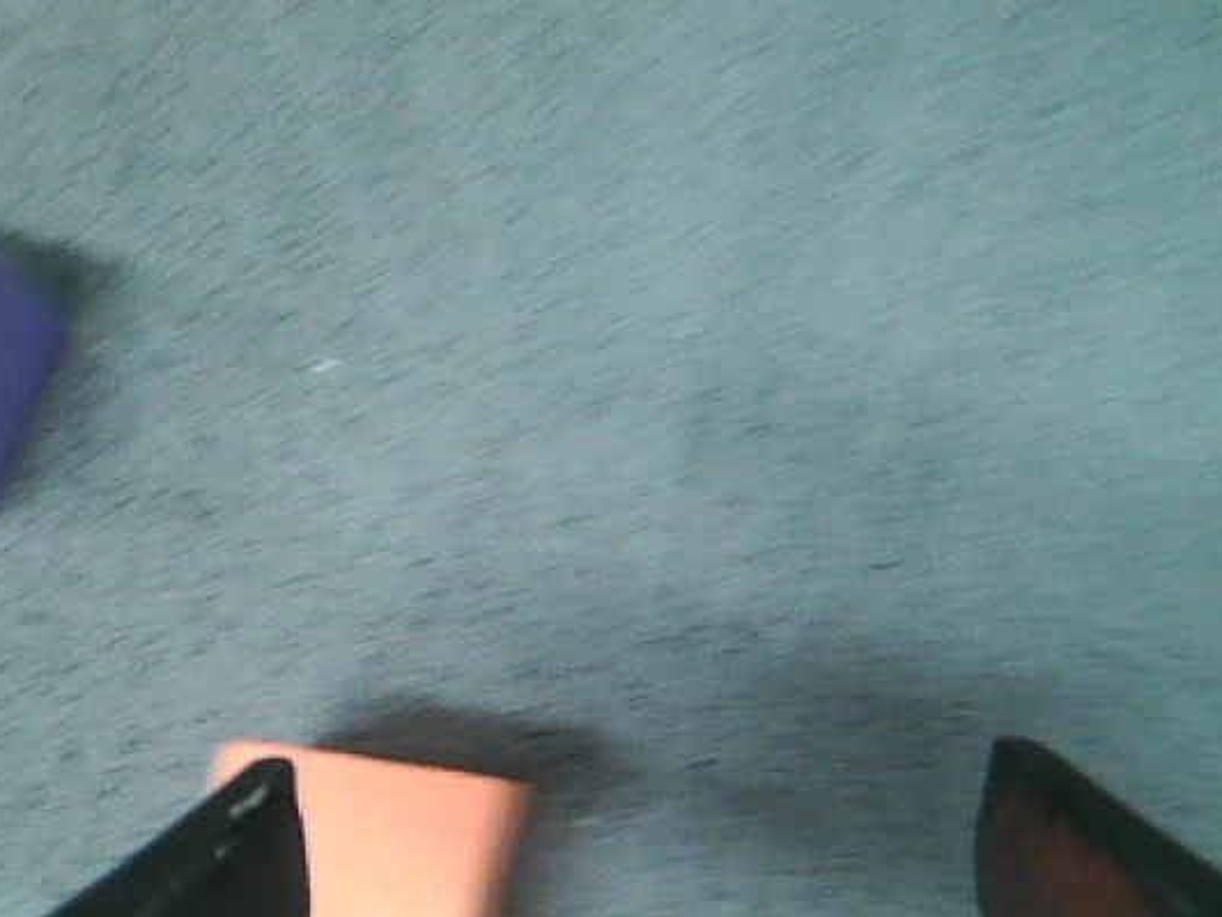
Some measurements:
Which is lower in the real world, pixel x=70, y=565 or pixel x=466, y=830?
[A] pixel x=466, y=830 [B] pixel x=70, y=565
[B]

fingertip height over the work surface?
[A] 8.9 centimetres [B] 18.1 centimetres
[B]

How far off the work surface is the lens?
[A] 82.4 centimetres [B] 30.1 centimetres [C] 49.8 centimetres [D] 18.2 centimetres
[B]

